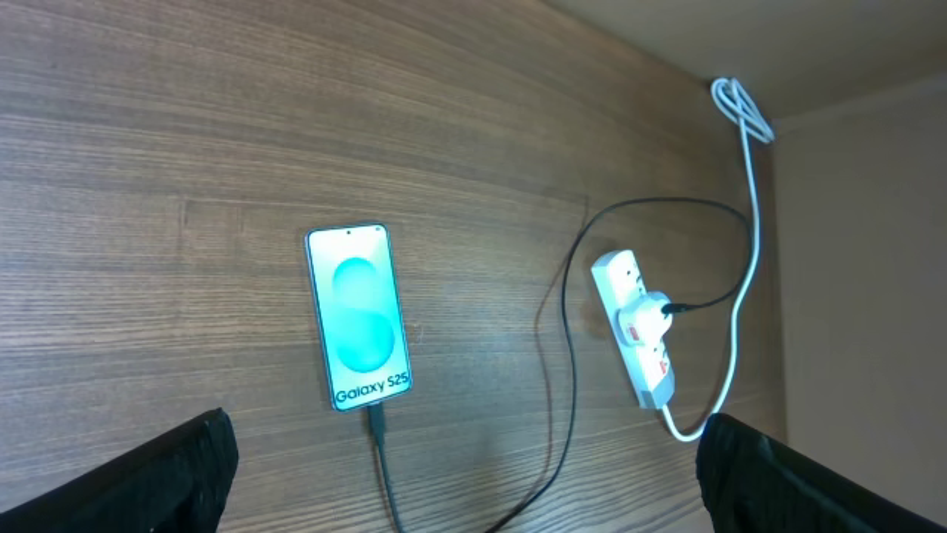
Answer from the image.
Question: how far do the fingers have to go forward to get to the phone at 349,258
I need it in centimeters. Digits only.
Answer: 27.8

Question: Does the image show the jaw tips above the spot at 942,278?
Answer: no

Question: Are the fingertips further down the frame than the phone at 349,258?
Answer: yes

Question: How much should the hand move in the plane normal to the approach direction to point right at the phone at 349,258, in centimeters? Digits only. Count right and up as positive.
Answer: (-10.0, -9.0)

